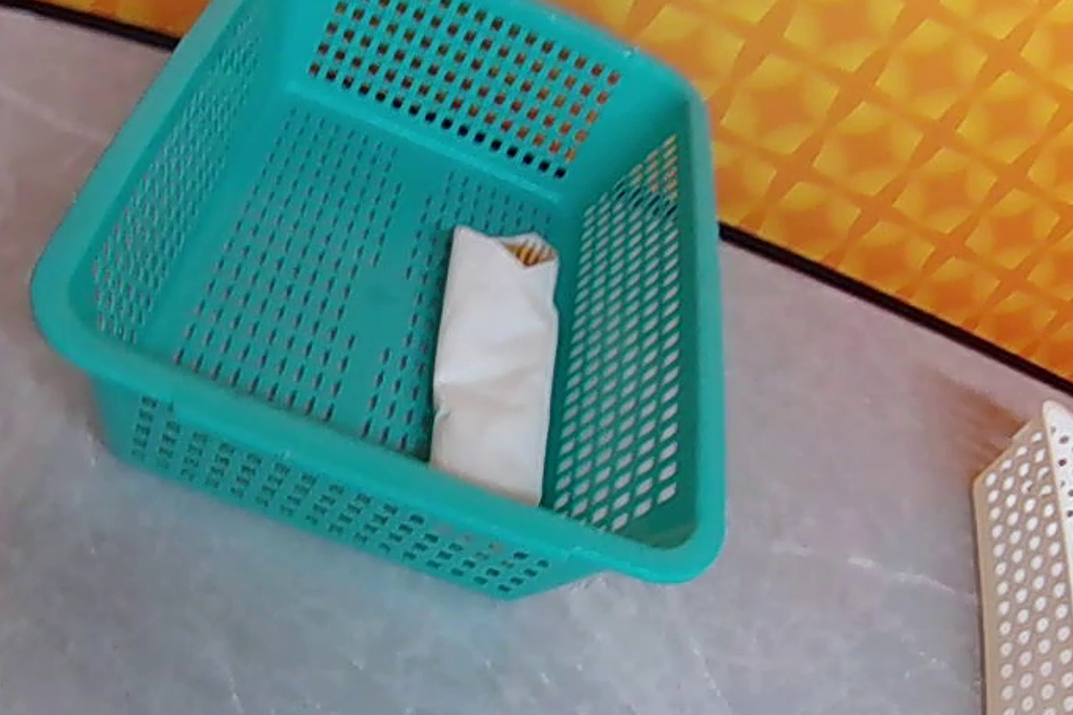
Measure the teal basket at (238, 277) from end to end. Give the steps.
Real size ≈ 26.3 cm
Opposite edges: (112, 144), (720, 375)
Apparent size = sqrt((720 - 112)^2 + (375 - 144)^2) = 650 px
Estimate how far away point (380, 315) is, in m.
0.52
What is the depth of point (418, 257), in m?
0.56
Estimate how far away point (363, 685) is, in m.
0.41
